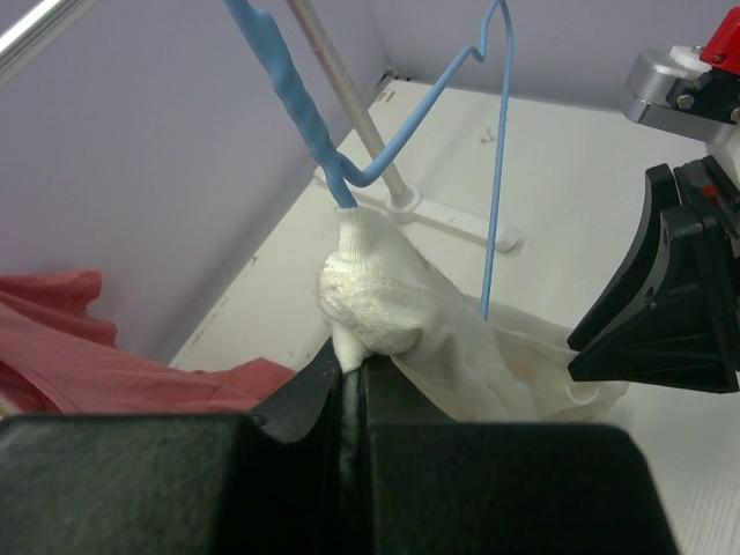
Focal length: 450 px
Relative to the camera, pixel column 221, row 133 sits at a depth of 0.674 meters.
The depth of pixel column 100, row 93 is 0.531 meters.
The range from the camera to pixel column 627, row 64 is 0.646 meters.
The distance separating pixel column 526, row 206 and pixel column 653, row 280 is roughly 0.436 meters.
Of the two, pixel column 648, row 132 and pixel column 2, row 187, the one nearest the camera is pixel column 2, row 187.
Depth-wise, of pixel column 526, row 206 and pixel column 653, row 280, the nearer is pixel column 653, row 280.
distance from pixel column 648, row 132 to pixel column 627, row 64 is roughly 0.107 meters
